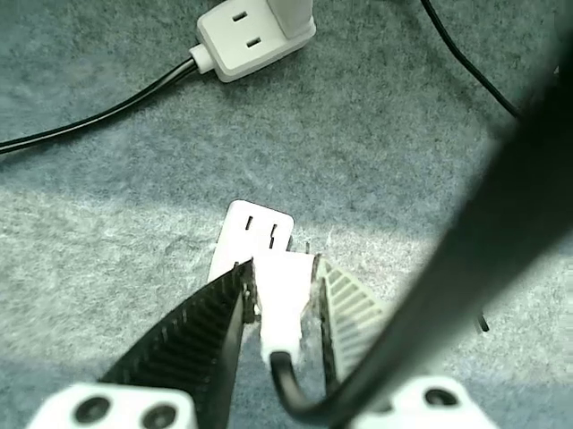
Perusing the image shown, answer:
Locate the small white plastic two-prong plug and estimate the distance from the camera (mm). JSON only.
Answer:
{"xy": [285, 308], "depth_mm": 121}

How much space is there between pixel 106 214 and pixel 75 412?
132 mm

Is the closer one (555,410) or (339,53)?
(339,53)

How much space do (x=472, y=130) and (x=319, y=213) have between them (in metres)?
0.11

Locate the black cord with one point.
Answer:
(279, 376)

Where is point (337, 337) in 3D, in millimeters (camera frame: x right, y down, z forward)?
(12, 29, 97)

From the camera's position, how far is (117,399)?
0.07 metres

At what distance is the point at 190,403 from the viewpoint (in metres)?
0.07

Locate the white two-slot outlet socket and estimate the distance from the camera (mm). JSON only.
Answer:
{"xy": [258, 228], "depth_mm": 206}

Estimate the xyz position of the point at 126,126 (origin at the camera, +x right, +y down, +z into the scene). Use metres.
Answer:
(-0.074, -0.041, 0.187)

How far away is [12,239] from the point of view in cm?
17.4

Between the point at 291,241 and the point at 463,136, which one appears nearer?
the point at 291,241

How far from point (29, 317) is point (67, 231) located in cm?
4.0

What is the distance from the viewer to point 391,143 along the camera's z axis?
0.23 meters

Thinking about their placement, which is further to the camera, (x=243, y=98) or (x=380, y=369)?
(x=243, y=98)

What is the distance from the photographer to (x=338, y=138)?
8.50 inches

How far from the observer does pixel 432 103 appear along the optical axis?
231mm

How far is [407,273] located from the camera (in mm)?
233

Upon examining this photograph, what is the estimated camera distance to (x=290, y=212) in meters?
0.21
